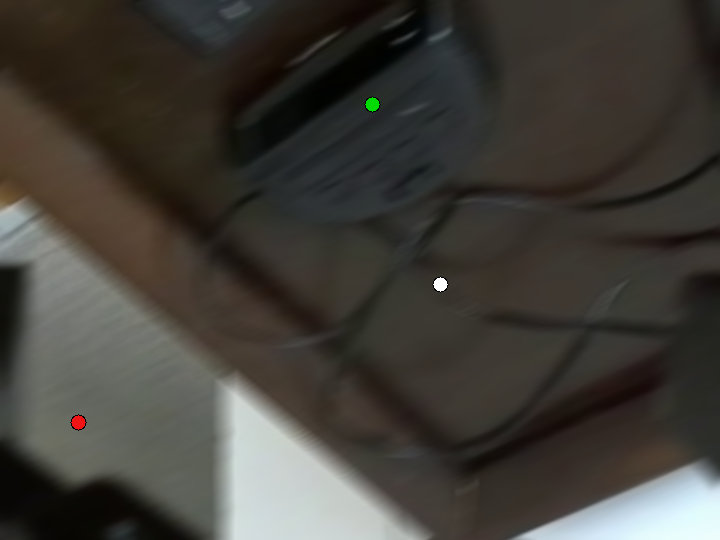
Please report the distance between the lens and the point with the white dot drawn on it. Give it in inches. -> 21.1 in.
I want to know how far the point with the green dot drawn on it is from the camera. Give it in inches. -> 16.3 in.
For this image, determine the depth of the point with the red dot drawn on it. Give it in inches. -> 59.5 in.
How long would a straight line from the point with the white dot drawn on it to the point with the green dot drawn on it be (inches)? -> 5.5 in.
